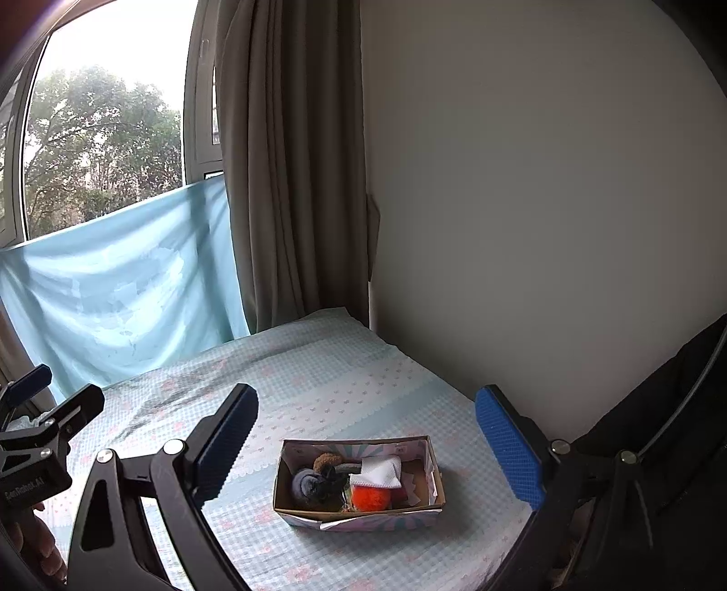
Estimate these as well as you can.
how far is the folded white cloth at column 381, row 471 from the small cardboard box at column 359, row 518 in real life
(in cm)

Just about 12.0 cm.

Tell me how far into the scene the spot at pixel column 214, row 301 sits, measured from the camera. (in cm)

Depth: 111.4 cm.

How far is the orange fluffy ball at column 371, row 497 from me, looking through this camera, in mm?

433 mm from the camera.

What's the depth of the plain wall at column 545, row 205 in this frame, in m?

That's 0.532 m.

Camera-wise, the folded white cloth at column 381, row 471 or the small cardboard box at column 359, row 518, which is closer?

That's the small cardboard box.

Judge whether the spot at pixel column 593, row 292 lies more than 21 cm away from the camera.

yes

